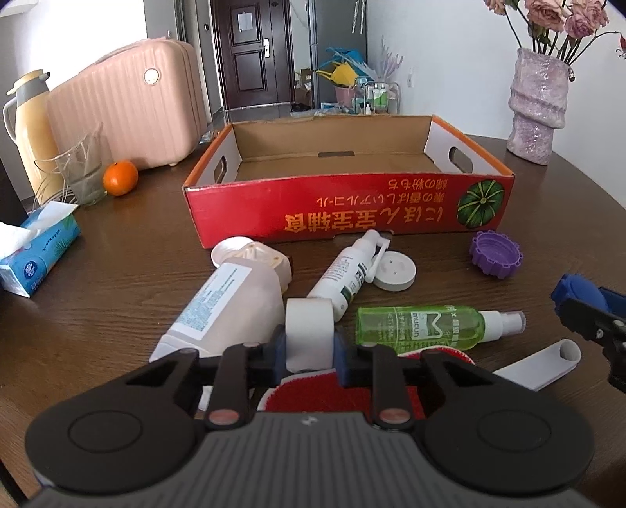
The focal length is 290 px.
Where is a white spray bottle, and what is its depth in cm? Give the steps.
Location: (344, 274)
Edges: (335, 259), (364, 282)
Apparent size = sqrt((364 - 335)**2 + (282 - 259)**2) = 37 px
Physical size ~ 2.8 cm
Distance from the camera = focal length * physical size / apparent size = 290 * 2.8 / 37 = 21.9 cm
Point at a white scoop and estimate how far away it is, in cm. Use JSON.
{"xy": [540, 367], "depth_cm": 14.3}
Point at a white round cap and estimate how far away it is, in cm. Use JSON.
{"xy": [393, 270], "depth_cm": 23.6}
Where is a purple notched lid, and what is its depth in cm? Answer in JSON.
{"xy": [496, 254], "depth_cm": 23.5}
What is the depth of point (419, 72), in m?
1.366
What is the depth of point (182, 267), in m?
0.266
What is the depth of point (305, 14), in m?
3.193
